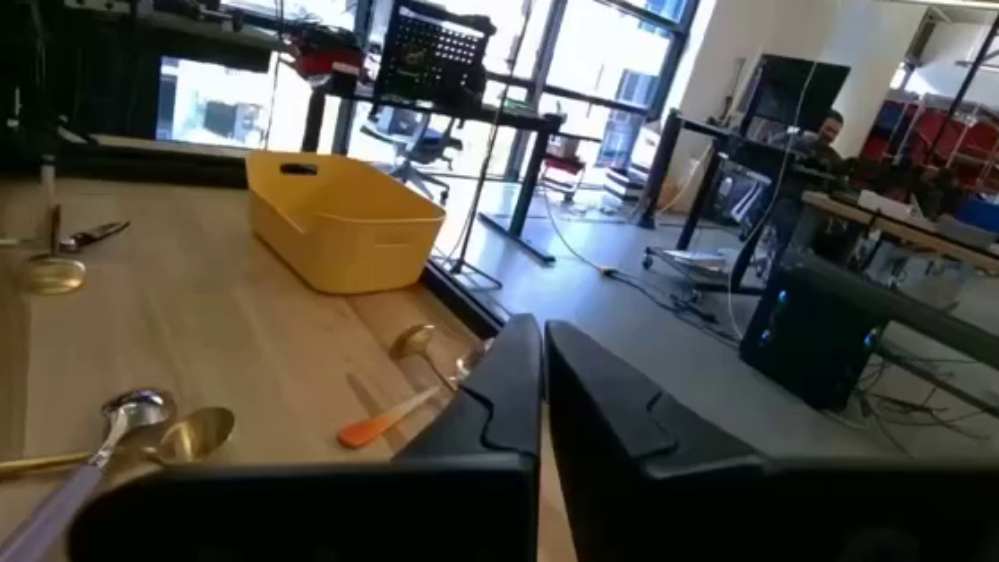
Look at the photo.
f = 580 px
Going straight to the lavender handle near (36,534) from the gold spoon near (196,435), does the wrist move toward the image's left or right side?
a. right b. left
b
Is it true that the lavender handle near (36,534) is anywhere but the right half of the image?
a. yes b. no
a
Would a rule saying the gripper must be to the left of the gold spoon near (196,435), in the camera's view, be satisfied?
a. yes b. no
b
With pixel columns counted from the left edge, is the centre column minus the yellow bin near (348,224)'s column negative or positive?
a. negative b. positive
b
